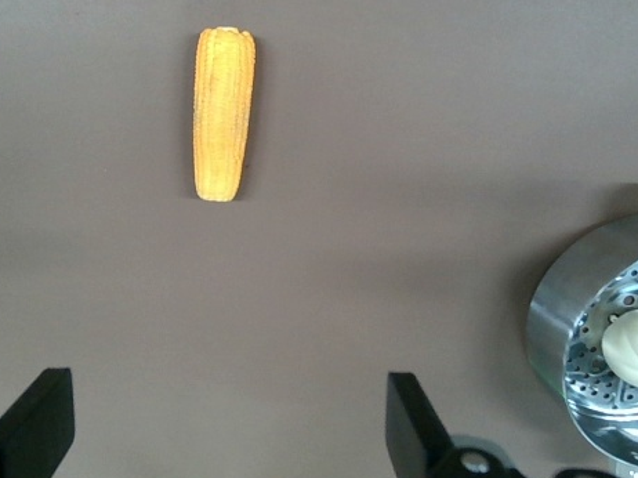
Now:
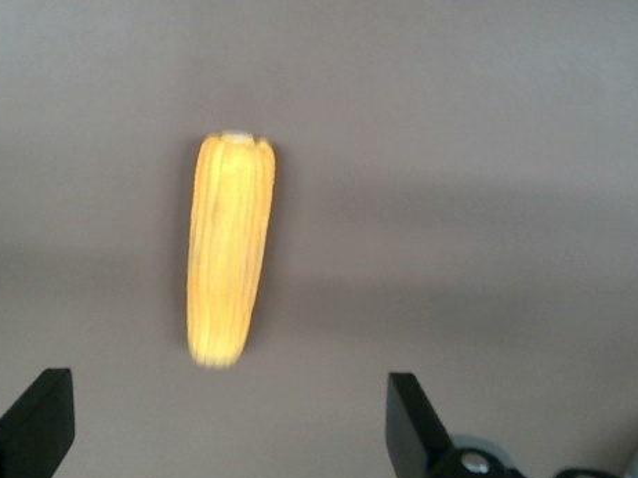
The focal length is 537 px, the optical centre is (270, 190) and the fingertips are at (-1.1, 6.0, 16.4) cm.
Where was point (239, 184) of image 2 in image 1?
[228, 59]
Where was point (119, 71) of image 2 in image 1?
out of view
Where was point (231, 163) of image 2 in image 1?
[221, 44]
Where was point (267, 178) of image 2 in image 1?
[249, 56]
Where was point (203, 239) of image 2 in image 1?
[203, 103]
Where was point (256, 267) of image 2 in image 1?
[244, 124]
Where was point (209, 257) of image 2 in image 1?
[208, 117]
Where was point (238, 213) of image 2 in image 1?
[228, 81]
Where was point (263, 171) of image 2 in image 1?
[245, 50]
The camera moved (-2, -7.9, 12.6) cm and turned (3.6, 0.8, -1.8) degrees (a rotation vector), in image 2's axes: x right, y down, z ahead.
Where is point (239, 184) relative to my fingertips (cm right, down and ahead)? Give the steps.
Same point in image 1: (228, 59)
Lens distortion: small
Corrected for the turn = (228, 59) rotated by (-3.6, -0.8, 1.8) degrees = (225, 93)
Parallax in y = 93 − 184 = -91 px
Pixels from centre = 93 − 190 = -97 px
Depth = (focal length × move down − pixels from centre × move ahead) ÷ parallax = (537 × (-7.9) − (-97) × 12.6) ÷ (-91) = (-4242.3 − (-1222.2)) ÷ (-91) = -3020.1 ÷ (-91) = 33.2 cm
Right of the camera = (x − centre x) × depth ÷ focal length = (239 − 270) × 33.2 ÷ 537 = -1.9 cm
Down from the camera = (y − centre y) × depth ÷ focal length = (184 − 190) × 33.2 ÷ 537 = -0.4 cm
Offset = (right, down, depth) − fingertips = (-1.9, -0.4, 33.2) − (-1.1, 6.0, 16.4) = (-0.8, -6.4, 16.8) cm
Between the fingers? no
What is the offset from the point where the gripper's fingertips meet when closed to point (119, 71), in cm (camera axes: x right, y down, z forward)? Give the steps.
Same point in image 1: out of view, so can't triangulate
Estimated depth ≈ 36.2 cm
Right of the camera = (x − centre x) × depth ÷ focal length = (119 − 270) × 36.2 ÷ 537 = -10.2 cm
Down from the camera = (y − centre y) × depth ÷ focal length = (71 − 190) × 36.2 ÷ 537 = -8.0 cm
Offset = (right, down, depth) − fingertips = (-10.2, -8.0, 36.2) − (-1.1, 6.0, 16.4) = (-9.1, -14.0, 19.8) cm
Between the fingers? no
